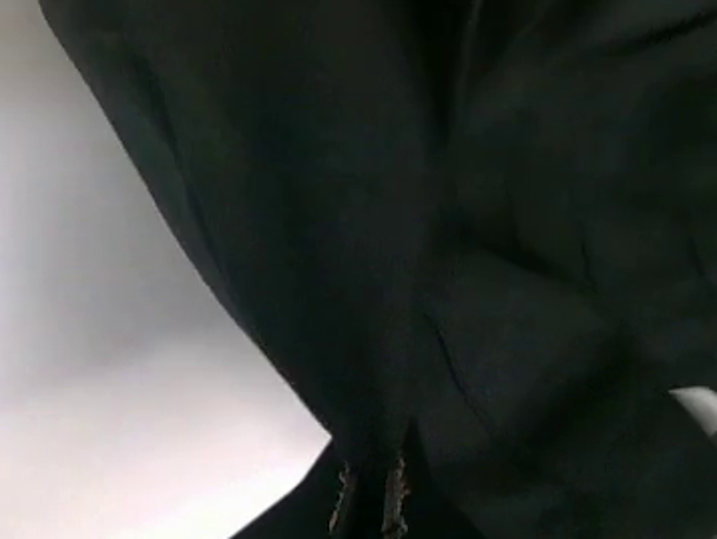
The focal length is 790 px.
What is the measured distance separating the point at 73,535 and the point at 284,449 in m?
0.070

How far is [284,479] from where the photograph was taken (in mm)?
272

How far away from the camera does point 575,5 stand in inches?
9.70

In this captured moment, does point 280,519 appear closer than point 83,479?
Yes

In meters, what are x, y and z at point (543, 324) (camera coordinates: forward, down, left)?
(0.315, 0.022, -0.075)

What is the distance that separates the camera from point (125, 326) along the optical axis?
0.210 meters

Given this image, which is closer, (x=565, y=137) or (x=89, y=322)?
(x=89, y=322)

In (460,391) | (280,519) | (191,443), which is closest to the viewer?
(280,519)

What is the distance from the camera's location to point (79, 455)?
0.722ft

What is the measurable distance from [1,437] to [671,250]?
0.904 ft

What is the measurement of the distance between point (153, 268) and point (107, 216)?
19 mm

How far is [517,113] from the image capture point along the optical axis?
262 mm

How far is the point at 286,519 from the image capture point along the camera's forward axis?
9.3 cm

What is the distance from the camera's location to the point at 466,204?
26.8 centimetres

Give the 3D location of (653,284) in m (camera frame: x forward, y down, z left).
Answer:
(0.346, 0.007, -0.133)

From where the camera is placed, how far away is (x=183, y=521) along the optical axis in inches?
10.02

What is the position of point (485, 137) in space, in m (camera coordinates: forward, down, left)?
(0.258, -0.042, -0.041)

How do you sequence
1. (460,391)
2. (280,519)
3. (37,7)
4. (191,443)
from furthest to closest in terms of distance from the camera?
(460,391) → (191,443) → (37,7) → (280,519)

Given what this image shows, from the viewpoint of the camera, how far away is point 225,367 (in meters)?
0.234

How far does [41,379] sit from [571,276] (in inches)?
7.94

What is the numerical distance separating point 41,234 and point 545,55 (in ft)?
0.526

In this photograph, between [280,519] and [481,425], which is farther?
[481,425]

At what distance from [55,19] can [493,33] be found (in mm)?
123
